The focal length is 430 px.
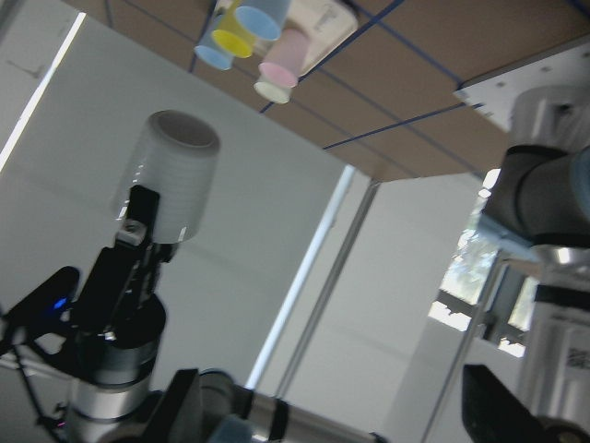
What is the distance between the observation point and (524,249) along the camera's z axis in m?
0.599

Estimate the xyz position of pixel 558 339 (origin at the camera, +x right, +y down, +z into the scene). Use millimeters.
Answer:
(301, 135, 492)

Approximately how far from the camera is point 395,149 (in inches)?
44.86

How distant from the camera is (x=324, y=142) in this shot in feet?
4.353

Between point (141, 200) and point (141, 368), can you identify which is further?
point (141, 368)

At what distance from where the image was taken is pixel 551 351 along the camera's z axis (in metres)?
0.493

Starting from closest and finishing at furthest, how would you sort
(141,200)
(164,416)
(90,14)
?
(164,416) < (141,200) < (90,14)

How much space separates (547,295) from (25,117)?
2.420 metres

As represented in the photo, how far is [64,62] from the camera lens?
2198mm

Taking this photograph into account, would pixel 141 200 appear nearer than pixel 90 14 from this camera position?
Yes

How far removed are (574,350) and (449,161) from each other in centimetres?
65.8

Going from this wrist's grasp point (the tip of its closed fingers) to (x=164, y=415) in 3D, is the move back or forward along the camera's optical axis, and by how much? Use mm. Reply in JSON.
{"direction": "back", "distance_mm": 45}

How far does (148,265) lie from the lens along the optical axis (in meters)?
0.333

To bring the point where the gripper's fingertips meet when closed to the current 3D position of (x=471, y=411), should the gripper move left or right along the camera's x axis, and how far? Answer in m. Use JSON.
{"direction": "right", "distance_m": 0.045}

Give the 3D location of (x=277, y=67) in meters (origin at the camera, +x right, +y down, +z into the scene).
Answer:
(-0.034, -0.275, 0.769)

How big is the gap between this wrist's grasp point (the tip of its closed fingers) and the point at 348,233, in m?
1.334

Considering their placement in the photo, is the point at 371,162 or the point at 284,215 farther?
the point at 284,215

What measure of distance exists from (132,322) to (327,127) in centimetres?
94.2

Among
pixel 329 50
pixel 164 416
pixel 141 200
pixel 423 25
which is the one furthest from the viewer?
pixel 329 50

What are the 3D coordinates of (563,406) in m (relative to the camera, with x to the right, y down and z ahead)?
(0.297, 0.206, 0.475)

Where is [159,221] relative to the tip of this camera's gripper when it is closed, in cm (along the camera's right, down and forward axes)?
(-12.1, -5.7, 18.0)

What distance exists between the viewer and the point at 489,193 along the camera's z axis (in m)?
0.649

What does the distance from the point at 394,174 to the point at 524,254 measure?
770 mm

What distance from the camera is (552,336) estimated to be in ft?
1.627

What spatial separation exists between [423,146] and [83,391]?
903 mm

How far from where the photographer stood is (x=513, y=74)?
2.066 feet

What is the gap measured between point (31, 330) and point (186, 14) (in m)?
0.756
